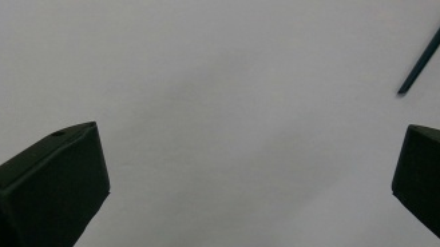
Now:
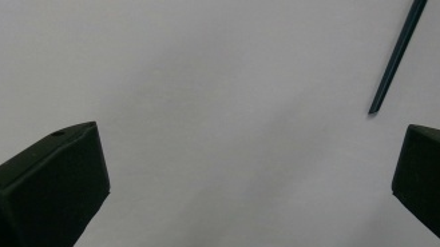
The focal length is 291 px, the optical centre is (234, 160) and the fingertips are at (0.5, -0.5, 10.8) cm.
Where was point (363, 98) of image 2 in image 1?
[394, 79]
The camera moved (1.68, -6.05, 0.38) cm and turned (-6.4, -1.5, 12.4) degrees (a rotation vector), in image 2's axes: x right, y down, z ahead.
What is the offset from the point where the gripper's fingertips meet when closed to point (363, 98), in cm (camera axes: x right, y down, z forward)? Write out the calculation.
In image 1: (394, 79)
Lens distortion: small
With the camera's turn undone = (394, 79) rotated by (6.4, 1.5, -12.4) degrees = (385, 5)
Disparity in y = 5 − 98 = -93 px
Pixels from centre = 5 − 160 = -155 px
Depth = (focal length × move down − pixels from centre × move ahead) / disparity = (291 × (-6.05) − (-155) × 0.38) / (-93) = (-1760.55 − (-58.9)) / (-93) = -1701.65 / (-93) = 18.3 cm
Right of the camera = (x − centre x) × depth / focal length = (363 − 234) × 18.3 / 291 = 8.1 cm
Down from the camera = (y − centre y) × depth / focal length = (98 − 160) × 18.3 / 291 = -3.9 cm
Offset = (right, down, depth) − fingertips = (8.1, -3.9, 18.3) − (0.5, -0.5, 10.8) = (7.6, -3.4, 7.5) cm
Between the fingers? no
